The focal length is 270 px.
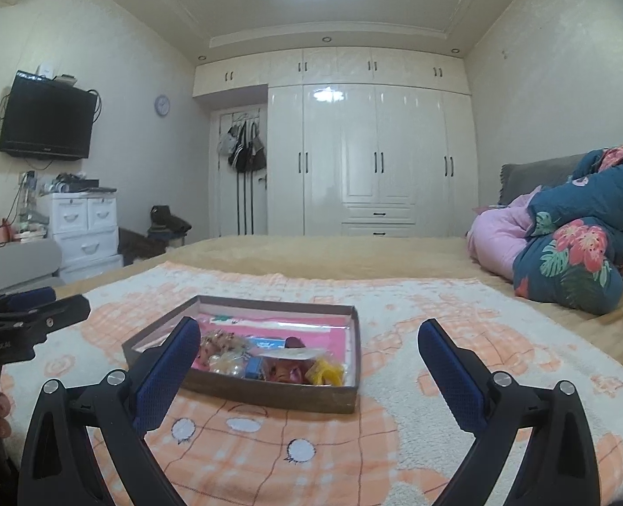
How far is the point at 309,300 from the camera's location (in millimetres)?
574

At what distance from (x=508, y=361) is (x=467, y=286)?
402mm

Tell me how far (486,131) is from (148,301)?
122.90 inches

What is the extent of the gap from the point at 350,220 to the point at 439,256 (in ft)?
5.750

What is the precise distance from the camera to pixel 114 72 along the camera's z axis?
4.651 feet

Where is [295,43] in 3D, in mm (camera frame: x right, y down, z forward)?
(-182, -2399, 2407)

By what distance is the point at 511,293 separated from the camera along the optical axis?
575 millimetres

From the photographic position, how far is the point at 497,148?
2.063 meters

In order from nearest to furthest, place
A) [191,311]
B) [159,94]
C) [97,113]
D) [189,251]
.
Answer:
[191,311] → [189,251] → [97,113] → [159,94]

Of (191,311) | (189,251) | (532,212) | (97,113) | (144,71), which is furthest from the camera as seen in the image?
(144,71)

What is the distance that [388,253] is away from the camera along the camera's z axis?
119.1cm

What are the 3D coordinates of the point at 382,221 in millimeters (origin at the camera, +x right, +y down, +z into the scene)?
(748, -332, 2778)

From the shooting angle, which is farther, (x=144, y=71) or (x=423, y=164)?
(x=423, y=164)

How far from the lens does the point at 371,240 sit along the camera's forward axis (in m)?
1.640

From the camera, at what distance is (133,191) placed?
201.1 cm

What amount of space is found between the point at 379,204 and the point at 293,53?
2060 mm

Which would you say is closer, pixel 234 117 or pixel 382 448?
pixel 382 448

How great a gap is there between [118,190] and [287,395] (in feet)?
7.670

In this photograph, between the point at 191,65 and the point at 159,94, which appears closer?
the point at 159,94

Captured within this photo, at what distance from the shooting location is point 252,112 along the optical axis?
3.211m

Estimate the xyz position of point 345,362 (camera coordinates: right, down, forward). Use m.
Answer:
(0.047, 0.151, 0.348)

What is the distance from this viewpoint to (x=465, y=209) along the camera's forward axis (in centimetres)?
263.0

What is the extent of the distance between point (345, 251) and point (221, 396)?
1.029 m
